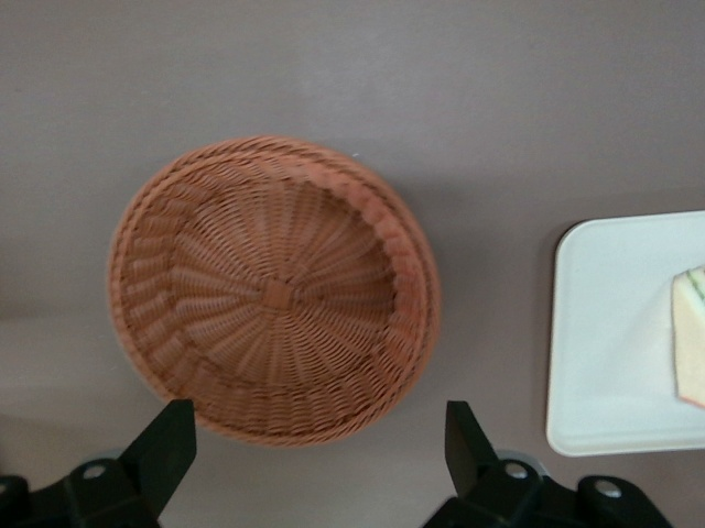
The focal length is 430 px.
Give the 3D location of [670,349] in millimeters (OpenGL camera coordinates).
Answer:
(325, -82, -438)

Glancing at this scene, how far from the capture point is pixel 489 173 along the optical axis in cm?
39.0

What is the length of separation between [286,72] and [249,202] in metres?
0.118

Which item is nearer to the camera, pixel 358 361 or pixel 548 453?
pixel 358 361

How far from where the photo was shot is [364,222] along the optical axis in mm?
390

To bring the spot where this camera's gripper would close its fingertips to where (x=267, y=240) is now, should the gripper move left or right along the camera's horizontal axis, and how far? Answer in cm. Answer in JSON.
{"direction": "left", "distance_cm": 7.1}

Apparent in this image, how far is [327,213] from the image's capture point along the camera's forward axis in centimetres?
39.1

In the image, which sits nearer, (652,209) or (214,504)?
(652,209)

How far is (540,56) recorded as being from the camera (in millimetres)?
360

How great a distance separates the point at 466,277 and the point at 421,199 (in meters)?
0.091

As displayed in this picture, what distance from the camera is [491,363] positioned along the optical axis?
44.9cm

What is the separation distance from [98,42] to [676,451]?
71.5cm

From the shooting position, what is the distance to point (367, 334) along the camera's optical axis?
0.426 m

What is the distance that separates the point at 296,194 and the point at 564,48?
0.260m

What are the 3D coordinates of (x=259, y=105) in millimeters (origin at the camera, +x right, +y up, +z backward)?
(-85, 146, -376)

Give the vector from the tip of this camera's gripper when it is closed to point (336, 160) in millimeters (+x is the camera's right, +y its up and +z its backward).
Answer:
(-3, 138, -168)

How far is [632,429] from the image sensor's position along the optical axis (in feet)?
1.538

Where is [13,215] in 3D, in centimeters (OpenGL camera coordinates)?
(-33.1, 5.3, -41.2)

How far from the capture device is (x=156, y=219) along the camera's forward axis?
14.49 inches

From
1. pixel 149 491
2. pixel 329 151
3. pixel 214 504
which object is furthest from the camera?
pixel 214 504

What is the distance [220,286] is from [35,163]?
20.4cm

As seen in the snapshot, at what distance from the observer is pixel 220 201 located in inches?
15.34

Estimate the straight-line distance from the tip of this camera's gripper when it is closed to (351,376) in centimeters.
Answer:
27.6

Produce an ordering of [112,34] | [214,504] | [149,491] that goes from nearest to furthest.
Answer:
[149,491] → [112,34] → [214,504]

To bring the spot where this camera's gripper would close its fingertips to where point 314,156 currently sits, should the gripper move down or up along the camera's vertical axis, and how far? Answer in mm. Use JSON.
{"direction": "up", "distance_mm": 140}

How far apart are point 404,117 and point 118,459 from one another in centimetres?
34.0
